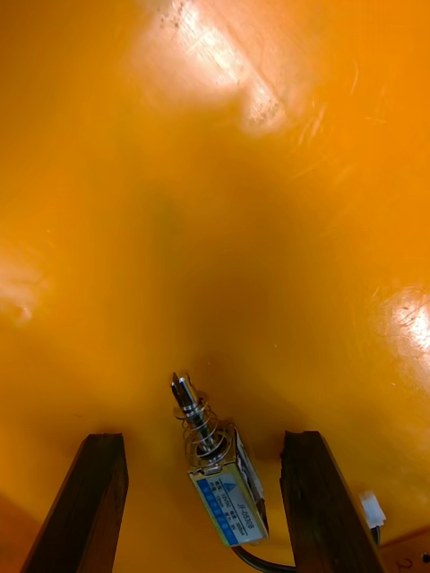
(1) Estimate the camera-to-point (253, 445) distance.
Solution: around 10 centimeters
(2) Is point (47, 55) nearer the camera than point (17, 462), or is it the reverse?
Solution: point (47, 55)
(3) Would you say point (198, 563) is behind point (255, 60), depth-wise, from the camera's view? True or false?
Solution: true
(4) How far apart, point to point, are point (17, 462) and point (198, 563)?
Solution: around 7 centimeters
